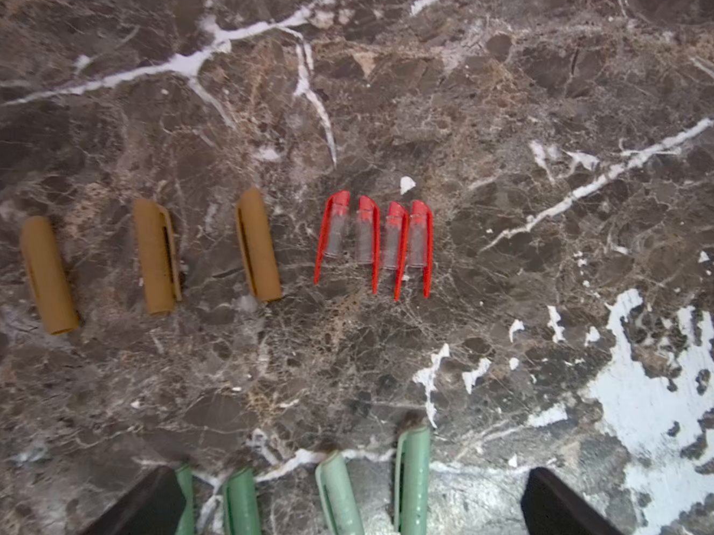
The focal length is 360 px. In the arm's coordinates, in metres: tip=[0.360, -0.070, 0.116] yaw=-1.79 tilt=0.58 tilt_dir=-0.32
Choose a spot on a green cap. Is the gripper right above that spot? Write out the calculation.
Green cap: at (342, 515)
Going straight down, the gripper lands at: (330, 401)
Gap right in the image ≈ 0.007 m
Gap up in the image ≈ -0.053 m
Image right, in the arm's axes = (cos(yaw), sin(yaw)) = (cos(-1.79), sin(-1.79)) = (-0.217, -0.976)
Image up, in the arm's axes = (-sin(yaw), cos(yaw)) = (0.976, -0.217)
Move = gap right · image right + gap up · image up = 0.007 · (-0.217, -0.976) + (-0.053) · (0.976, -0.217) = (-0.053, 0.005) m
New position = tip + move = (0.360, -0.070) + (-0.053, 0.005) = (0.307, -0.065) m
Length of the move = √((-0.053)² + 0.005²) = 0.053 m
Lined up (within 0.02 m)? 0.053 ≥ 0.02, so no
